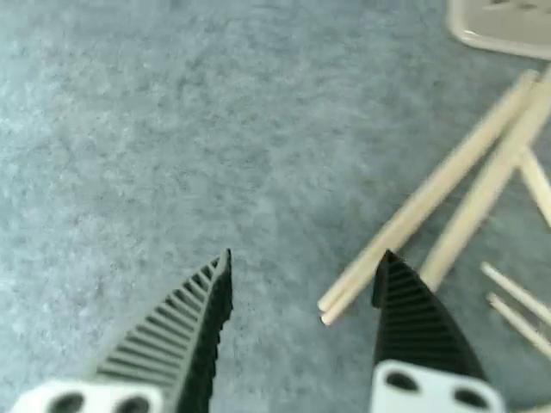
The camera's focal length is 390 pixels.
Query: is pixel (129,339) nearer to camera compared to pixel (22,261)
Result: yes
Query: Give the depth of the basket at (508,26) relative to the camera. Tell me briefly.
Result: 21.8 centimetres, roughly.
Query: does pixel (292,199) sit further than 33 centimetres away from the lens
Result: no
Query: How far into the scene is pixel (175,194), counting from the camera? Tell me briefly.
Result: 22.1 centimetres.
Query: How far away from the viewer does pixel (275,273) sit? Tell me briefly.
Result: 21.1 centimetres from the camera.
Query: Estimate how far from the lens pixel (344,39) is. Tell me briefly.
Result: Depth: 22.5 centimetres.
